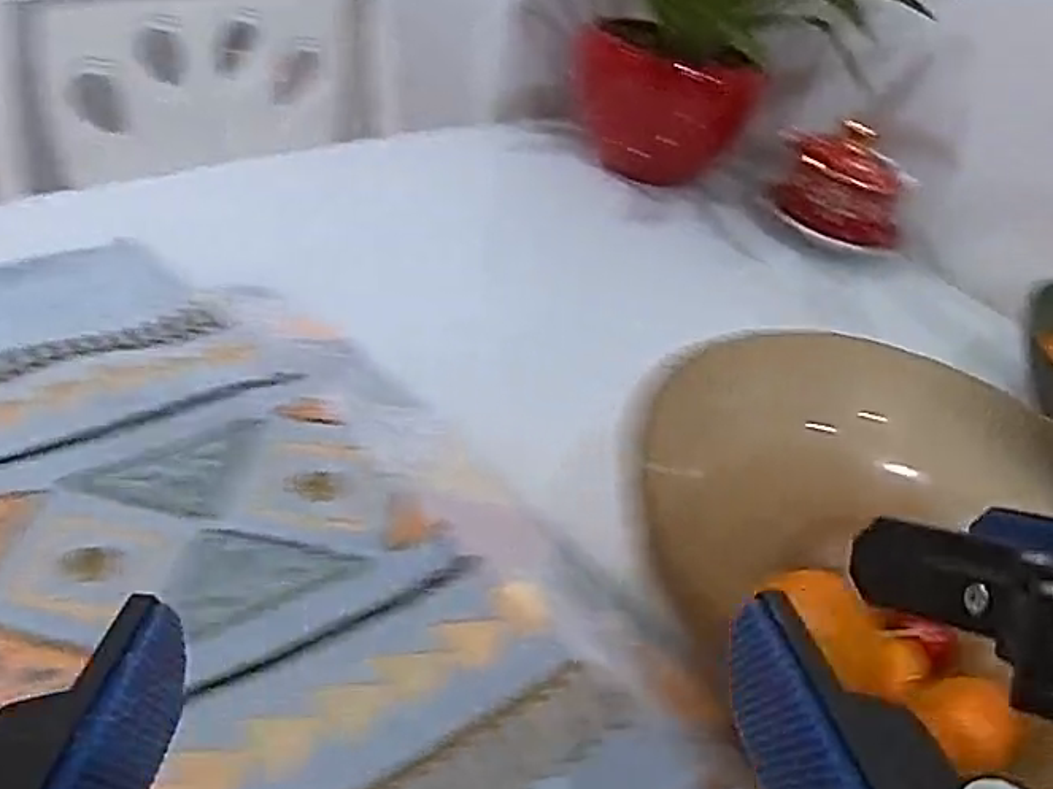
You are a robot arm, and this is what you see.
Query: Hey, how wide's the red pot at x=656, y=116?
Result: 13.4cm
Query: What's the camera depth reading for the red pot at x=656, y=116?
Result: 73.6cm
